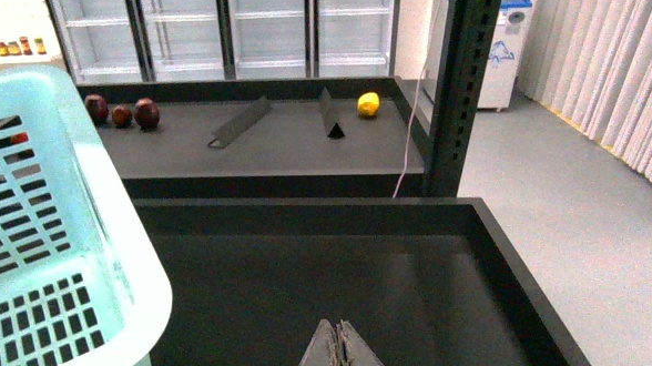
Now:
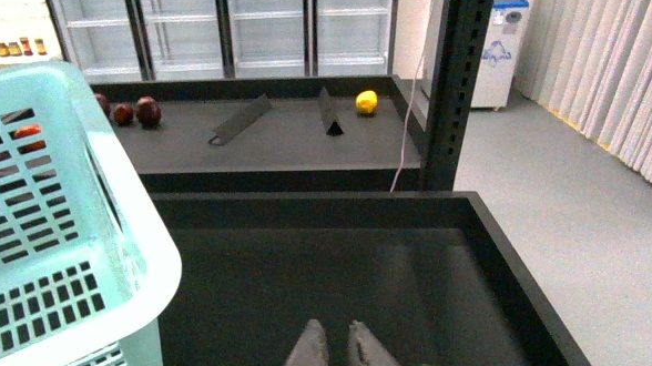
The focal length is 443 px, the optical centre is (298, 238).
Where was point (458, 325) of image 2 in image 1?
[463, 337]
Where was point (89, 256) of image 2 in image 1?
[81, 268]
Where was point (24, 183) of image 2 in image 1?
[12, 193]
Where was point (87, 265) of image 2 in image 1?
[79, 277]
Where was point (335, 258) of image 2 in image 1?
[336, 267]
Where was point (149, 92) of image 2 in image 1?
[148, 93]
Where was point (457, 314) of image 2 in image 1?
[462, 326]
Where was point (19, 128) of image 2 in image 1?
[6, 136]
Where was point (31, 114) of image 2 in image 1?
[18, 122]
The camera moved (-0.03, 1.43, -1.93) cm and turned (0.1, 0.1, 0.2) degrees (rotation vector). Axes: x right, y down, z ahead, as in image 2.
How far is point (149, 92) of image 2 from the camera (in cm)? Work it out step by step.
In image 1: (148, 93)
Lens distortion: small
With the camera's turn undone = (148, 93) rotated by (-0.1, -0.1, -0.2) degrees = (147, 94)
Shift in x = 147 - 149 = -2 px, too small to triangulate
Depth by eye ≈ 153.5 cm
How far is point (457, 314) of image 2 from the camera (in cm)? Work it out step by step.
In image 1: (462, 326)
Lens distortion: small
With the camera's turn undone = (462, 326) rotated by (-0.1, -0.1, -0.2) degrees = (461, 326)
Shift in y = 326 - 314 = 12 px
Pixels from centre = 326 - 238 = 88 px
Depth = (focal length * move down - pixels from centre * move ahead) / shift = (443 * 1.43 - 88 * (-1.93)) / 12 = (633.49 - (-169.84)) / 12 = 803.33 / 12 = 66.9 cm
